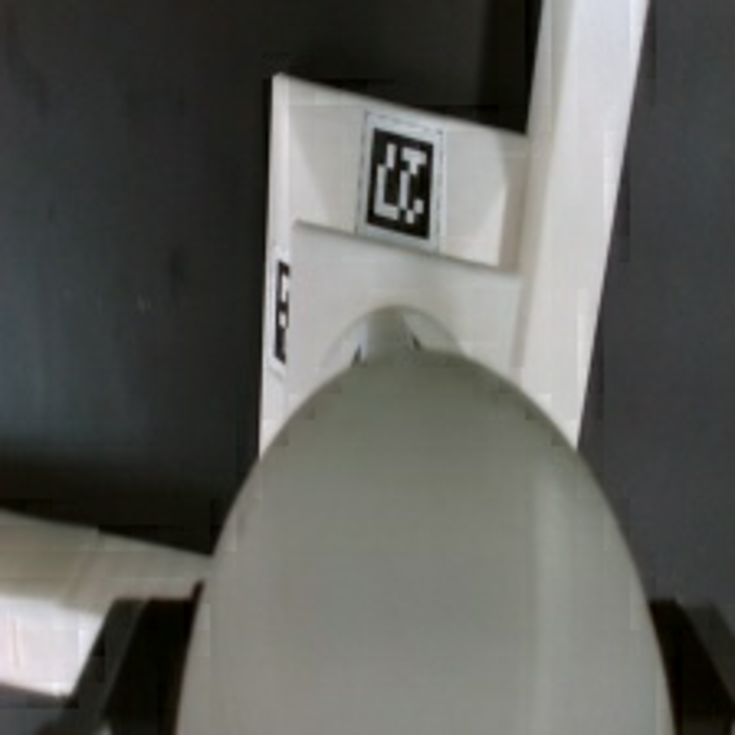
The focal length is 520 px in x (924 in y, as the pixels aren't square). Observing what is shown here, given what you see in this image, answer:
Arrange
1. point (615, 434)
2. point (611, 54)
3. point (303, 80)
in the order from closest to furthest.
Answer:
point (611, 54) < point (303, 80) < point (615, 434)

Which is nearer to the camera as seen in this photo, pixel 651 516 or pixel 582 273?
pixel 582 273

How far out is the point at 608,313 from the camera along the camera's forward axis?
19.2 centimetres

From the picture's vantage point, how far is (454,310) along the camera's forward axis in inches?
5.02

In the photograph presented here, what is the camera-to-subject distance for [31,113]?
182mm

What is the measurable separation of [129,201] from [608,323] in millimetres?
177

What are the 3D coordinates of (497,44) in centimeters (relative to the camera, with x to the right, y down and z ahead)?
(4.2, -6.0, 17.6)

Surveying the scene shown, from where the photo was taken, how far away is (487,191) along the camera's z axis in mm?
169

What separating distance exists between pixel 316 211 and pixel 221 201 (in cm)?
4.2

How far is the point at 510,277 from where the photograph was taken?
0.418ft

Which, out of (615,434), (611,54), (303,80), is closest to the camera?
(611,54)

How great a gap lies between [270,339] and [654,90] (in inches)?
5.56

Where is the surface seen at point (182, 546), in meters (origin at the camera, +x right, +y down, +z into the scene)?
(-0.078, 0.042, 0.212)

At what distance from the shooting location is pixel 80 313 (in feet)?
0.639

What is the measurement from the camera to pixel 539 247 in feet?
0.516

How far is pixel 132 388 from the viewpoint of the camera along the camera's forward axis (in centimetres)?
20.0

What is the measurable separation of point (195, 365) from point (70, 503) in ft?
0.207

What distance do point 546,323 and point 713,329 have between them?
79 millimetres

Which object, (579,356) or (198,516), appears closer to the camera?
(579,356)

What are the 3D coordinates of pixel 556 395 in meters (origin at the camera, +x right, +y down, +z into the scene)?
(0.058, 0.006, 0.165)

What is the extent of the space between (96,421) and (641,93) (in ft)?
0.692

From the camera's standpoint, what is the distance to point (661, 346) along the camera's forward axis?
0.194 meters

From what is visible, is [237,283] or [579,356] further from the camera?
[237,283]
